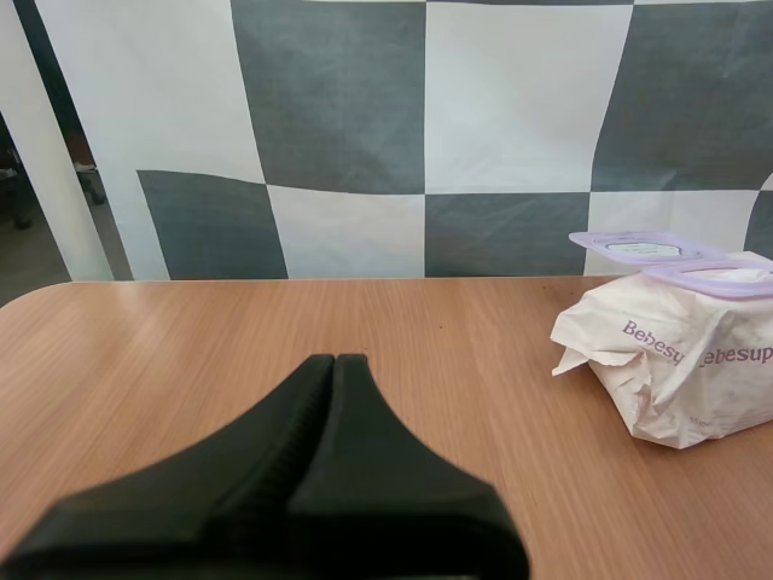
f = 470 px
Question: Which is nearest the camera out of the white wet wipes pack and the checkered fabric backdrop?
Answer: the white wet wipes pack

